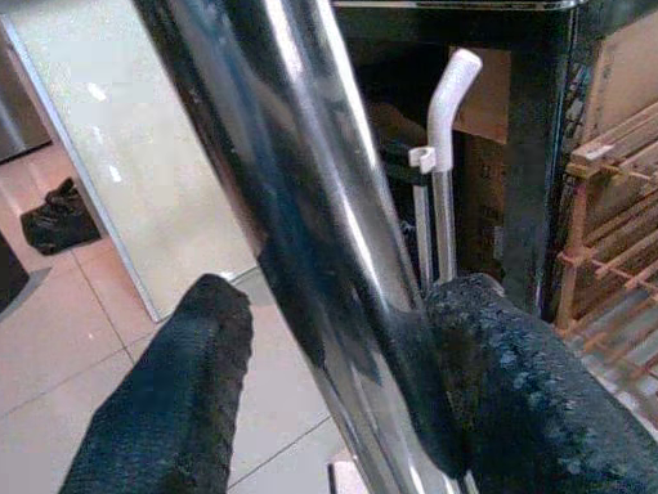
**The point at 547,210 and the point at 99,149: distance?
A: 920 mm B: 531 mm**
A: 920 mm

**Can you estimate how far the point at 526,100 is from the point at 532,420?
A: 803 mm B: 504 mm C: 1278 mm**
A: 803 mm

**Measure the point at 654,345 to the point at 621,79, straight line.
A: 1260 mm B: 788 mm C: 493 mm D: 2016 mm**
C: 493 mm

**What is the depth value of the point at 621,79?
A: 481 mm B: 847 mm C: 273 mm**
B: 847 mm

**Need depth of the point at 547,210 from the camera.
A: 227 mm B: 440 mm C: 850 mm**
C: 850 mm

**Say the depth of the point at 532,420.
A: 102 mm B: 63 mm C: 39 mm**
B: 63 mm

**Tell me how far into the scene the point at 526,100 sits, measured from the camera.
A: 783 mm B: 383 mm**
A: 783 mm

